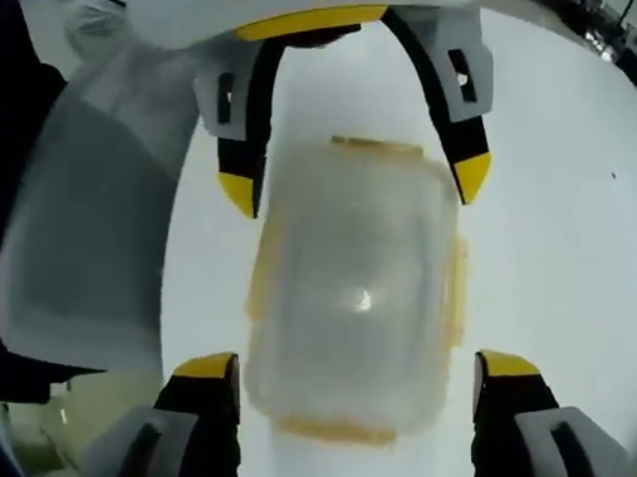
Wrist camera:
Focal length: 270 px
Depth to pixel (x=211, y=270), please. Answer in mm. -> roughly 231 millimetres
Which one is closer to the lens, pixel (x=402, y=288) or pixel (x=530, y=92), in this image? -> pixel (x=402, y=288)
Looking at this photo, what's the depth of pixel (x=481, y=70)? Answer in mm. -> roughly 73 millimetres
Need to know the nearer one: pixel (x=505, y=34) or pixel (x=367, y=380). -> pixel (x=367, y=380)
